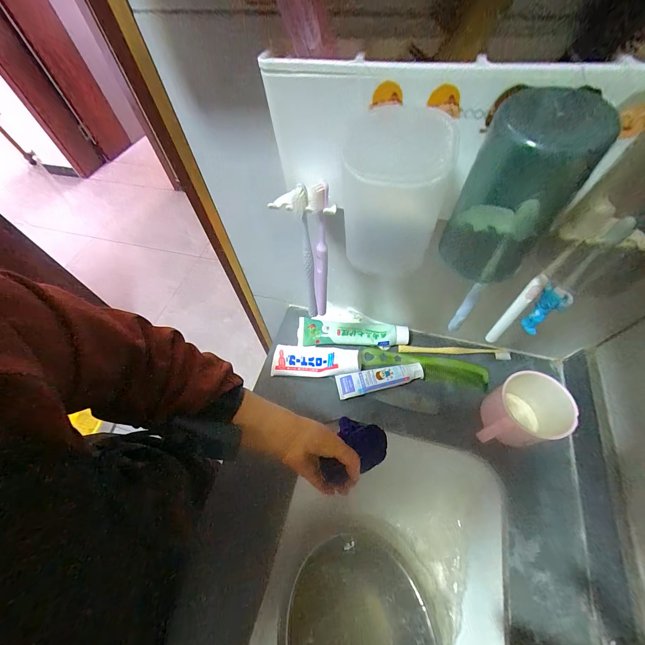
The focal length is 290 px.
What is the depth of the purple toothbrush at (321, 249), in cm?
30.7
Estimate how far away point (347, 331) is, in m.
0.509
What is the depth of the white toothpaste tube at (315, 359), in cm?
50.0
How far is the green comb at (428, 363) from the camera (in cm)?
49.7
